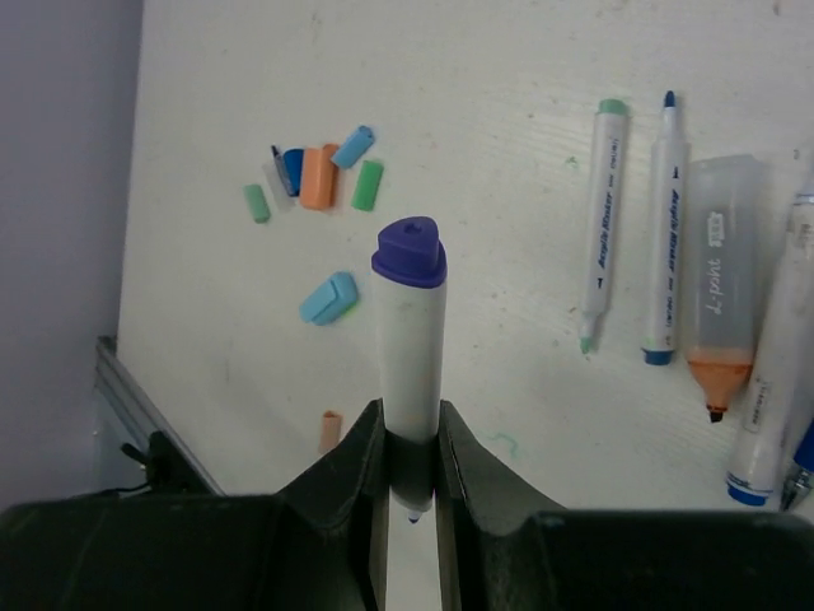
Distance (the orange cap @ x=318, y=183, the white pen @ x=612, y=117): 19 centimeters
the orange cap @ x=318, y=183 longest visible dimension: 4 centimeters
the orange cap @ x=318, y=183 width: 2 centimeters
